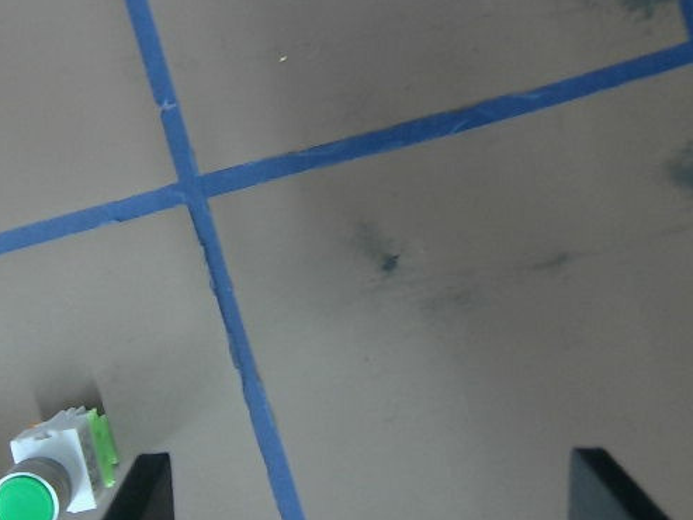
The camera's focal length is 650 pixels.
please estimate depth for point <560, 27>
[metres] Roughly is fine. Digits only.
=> 0.29
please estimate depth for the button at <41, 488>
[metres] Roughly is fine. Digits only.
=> 0.25
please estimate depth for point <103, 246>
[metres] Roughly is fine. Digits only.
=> 0.30
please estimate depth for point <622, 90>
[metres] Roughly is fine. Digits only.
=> 0.30
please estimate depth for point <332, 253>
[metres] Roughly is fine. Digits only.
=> 0.30
